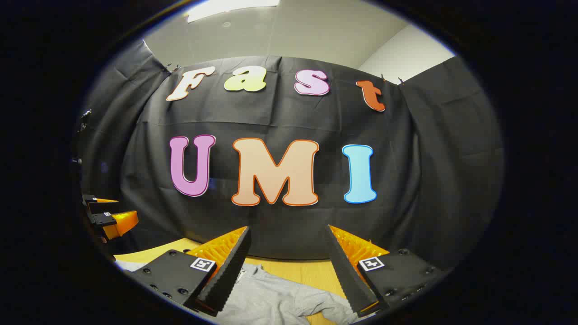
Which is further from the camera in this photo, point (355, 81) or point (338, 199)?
point (355, 81)

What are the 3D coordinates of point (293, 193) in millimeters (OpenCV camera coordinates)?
(16, 128, 593)

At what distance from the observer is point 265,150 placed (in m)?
0.602

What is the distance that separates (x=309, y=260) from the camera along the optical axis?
56.6cm

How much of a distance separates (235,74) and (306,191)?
851 mm

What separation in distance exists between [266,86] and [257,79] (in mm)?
98

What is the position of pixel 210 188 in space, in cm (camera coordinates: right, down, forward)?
(-35.5, 11.2, 57.1)

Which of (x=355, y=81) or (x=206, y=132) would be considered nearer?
(x=206, y=132)

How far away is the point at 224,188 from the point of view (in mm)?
577

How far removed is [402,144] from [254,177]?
853mm

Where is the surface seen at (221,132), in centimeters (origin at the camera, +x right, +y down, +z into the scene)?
(-31.0, -17.7, 59.4)

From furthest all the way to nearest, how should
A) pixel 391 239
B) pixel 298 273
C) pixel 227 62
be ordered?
1. pixel 227 62
2. pixel 391 239
3. pixel 298 273

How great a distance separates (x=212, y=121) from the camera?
594 millimetres

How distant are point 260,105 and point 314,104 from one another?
28.0 centimetres

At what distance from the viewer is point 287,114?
0.656 metres

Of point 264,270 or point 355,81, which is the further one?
point 355,81

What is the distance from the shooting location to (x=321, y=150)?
2.087 feet

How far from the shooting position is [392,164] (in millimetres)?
639

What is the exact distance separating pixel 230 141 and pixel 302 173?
1.147ft

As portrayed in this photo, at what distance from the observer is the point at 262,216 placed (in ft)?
1.898

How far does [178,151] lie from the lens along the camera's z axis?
525 millimetres

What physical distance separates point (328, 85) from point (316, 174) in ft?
2.032

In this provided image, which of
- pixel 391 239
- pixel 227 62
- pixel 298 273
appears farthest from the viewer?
pixel 227 62
